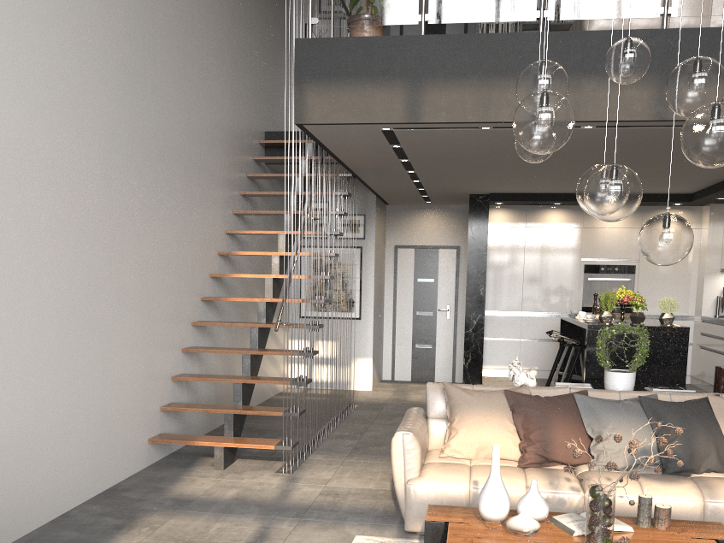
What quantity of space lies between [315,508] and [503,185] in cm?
530

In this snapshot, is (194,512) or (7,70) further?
(194,512)

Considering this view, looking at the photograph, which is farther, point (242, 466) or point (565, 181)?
point (565, 181)

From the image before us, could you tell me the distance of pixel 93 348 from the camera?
5059 millimetres

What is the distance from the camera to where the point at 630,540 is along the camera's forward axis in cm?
327

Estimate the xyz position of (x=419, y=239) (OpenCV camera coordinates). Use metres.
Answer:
(0.86, -0.47, 11.39)

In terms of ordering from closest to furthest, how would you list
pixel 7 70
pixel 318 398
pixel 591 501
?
pixel 591 501
pixel 7 70
pixel 318 398

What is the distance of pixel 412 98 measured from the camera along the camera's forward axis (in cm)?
560

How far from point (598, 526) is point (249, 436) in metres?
4.49

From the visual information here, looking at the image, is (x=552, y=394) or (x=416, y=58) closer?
(x=552, y=394)

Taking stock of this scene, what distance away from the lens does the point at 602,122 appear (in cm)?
546

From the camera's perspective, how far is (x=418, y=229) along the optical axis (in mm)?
11391

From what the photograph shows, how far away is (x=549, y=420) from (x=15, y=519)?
323 cm

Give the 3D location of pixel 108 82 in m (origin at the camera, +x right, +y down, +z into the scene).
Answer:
(-1.74, -1.28, 5.38)

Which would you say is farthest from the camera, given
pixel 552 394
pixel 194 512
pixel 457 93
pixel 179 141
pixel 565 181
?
pixel 565 181

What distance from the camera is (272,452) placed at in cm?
640

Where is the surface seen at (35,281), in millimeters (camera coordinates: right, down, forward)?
(-1908, 64, 4417)

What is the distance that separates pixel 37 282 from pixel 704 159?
3580 mm

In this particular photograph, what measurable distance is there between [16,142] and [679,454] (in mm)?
4251

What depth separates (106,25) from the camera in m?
5.37

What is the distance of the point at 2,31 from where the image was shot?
13.9 feet

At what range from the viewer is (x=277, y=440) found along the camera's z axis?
588 cm

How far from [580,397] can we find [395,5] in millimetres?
3088
